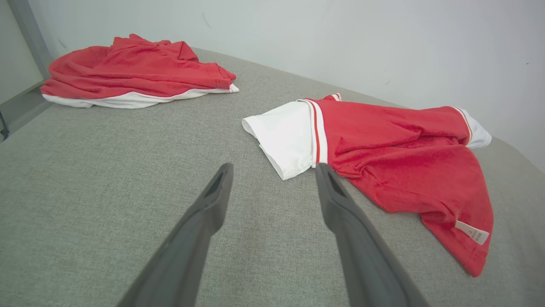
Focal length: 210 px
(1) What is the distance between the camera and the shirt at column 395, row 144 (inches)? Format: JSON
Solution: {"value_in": 11.3}
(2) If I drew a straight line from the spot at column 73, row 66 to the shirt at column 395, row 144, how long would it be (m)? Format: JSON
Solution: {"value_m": 0.449}
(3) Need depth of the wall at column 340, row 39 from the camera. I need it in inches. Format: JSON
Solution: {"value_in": 22.3}
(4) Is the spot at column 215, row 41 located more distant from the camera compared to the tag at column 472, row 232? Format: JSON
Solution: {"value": true}
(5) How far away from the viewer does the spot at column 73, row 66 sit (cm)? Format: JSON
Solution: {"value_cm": 26.2}
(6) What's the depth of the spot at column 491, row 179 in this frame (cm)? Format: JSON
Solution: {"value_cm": 34.3}
